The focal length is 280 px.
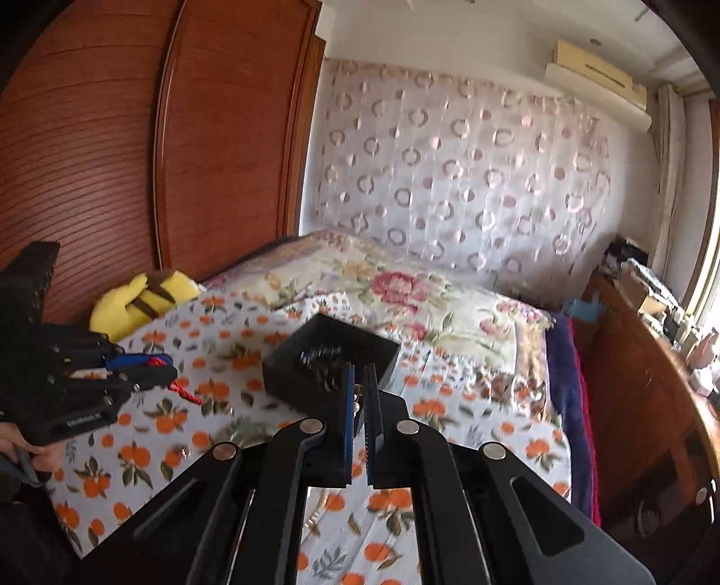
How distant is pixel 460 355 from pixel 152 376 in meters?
0.86

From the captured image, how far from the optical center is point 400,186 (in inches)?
77.50

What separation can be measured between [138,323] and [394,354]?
1.884 feet

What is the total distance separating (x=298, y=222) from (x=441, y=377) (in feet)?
6.78

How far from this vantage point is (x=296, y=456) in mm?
67

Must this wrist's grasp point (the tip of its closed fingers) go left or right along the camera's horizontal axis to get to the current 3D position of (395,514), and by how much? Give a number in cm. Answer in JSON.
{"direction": "right", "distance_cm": 3.5}

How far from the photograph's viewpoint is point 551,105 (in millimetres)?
1198

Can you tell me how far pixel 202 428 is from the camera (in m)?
0.26

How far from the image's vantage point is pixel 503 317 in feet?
3.67

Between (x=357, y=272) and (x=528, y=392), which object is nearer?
(x=528, y=392)

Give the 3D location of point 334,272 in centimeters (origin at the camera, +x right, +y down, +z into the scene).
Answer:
(-10.9, -14.1, 122.5)

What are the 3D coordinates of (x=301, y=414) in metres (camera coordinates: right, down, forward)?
(-0.068, 0.131, 0.304)

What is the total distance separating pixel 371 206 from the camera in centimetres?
213.7

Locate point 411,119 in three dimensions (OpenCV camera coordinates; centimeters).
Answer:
(38.8, -136.5, 169.5)

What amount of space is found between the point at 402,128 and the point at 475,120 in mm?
552

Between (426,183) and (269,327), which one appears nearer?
(269,327)

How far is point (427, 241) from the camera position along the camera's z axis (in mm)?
2074

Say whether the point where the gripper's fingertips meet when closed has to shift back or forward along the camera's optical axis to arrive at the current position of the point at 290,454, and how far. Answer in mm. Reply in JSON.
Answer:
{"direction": "back", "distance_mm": 62}

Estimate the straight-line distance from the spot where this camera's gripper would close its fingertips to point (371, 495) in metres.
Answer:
0.18

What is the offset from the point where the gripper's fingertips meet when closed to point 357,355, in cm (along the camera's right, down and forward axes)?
(-0.3, 3.6, 25.2)

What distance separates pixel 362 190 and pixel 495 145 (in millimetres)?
1105

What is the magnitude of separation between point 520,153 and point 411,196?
2.972ft

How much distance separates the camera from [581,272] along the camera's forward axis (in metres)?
1.59

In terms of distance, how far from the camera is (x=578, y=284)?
163.2cm

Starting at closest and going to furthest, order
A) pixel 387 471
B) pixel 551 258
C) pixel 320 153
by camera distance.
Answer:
pixel 387 471 → pixel 551 258 → pixel 320 153

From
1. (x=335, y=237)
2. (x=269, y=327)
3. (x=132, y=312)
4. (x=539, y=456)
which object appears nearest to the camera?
(x=539, y=456)

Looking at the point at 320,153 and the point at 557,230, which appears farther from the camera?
the point at 320,153
